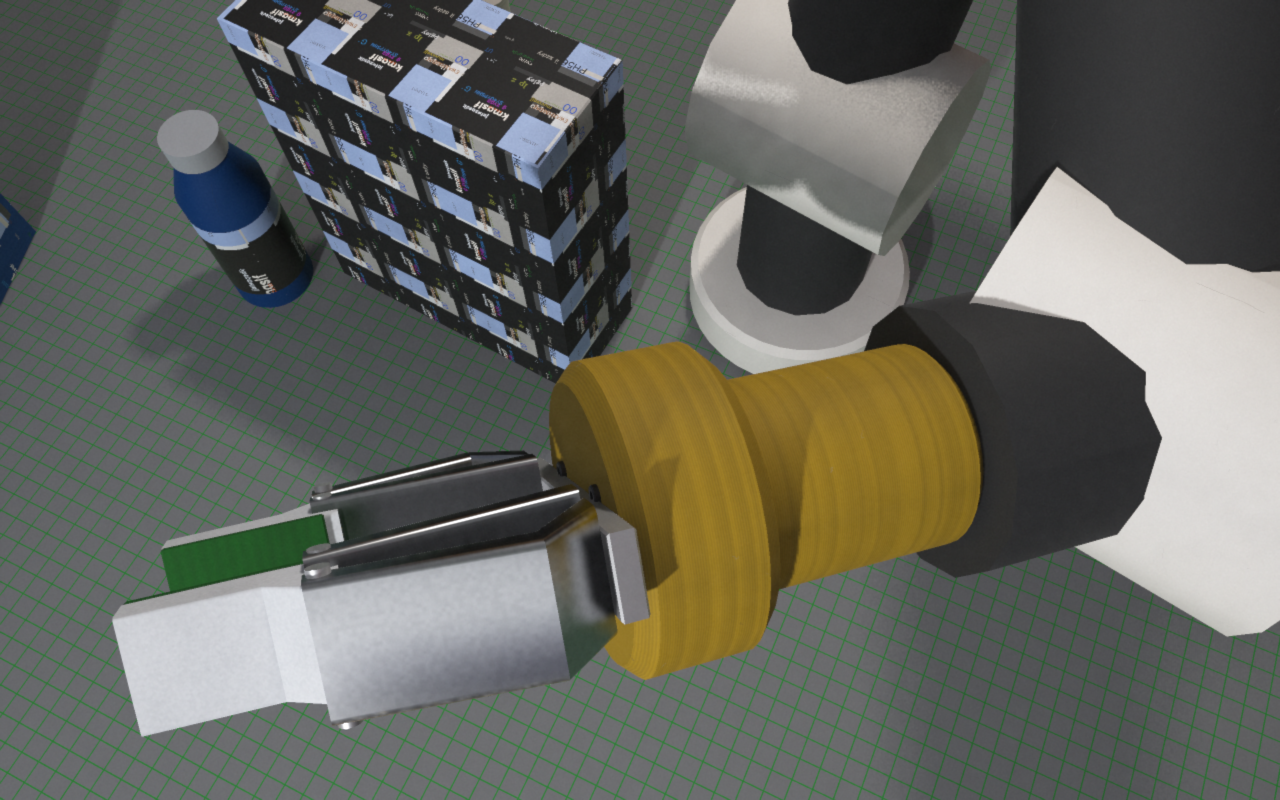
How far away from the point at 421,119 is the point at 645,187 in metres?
0.245

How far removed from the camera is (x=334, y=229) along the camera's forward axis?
56.0cm

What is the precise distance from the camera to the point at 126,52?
0.694 metres

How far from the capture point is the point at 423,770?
484mm

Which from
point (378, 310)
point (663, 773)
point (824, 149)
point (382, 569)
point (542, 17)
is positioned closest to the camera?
point (382, 569)

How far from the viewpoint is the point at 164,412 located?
57.1 cm

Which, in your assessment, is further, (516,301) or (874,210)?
(516,301)

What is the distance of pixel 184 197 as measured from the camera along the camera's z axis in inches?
20.36

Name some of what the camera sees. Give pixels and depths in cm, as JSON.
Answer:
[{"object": "box", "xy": [455, 162], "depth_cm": 42.6}]

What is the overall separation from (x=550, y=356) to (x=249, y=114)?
295mm

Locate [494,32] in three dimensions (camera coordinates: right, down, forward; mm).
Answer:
(-62, -156, 426)

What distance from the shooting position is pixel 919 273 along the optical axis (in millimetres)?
605

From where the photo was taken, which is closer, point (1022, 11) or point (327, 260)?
point (1022, 11)

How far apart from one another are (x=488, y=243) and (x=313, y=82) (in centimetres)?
10.2

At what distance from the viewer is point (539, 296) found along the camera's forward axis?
1.609ft

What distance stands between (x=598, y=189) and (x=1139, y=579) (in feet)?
0.930

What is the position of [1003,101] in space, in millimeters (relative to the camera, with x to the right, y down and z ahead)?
(240, -197, 664)

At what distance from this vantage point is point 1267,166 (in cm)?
24.7
